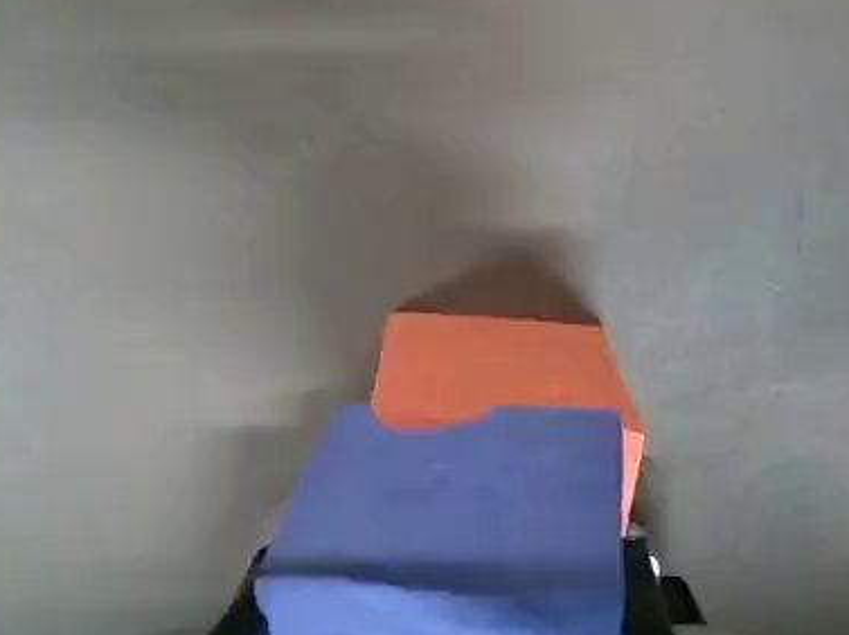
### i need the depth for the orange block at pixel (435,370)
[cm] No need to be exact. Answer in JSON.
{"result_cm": 20}

